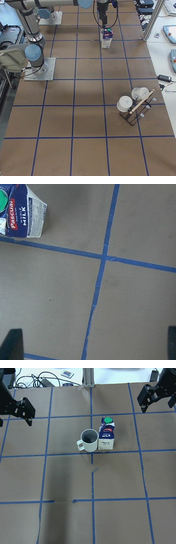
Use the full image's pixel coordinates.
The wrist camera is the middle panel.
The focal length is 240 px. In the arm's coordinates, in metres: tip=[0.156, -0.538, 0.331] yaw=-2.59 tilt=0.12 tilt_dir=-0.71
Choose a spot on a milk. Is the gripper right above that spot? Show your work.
Milk: pixel (11, 211)
Spot straight below the gripper: (88, 275)
Error right in the image ≈ -0.104 m
Error up in the image ≈ 0.108 m
Image right, in the arm's axes = (cos(yaw), sin(yaw)) = (cos(-2.59), sin(-2.59)) = (-0.852, -0.524)
Image up, in the arm's axes = (-sin(yaw), cos(yaw)) = (0.524, -0.852)
Move = error right · image right + error up · image up = -0.104 · (-0.852, -0.524) + 0.108 · (0.524, -0.852) = (0.145, -0.038) m
New position = tip + move = (0.156, -0.538) + (0.145, -0.038) = (0.301, -0.576) m
Length of the move = √(0.145² + (-0.038)²) = 0.150 m
Lined up (within 0.02 m)? 0.150 ≥ 0.02, so no
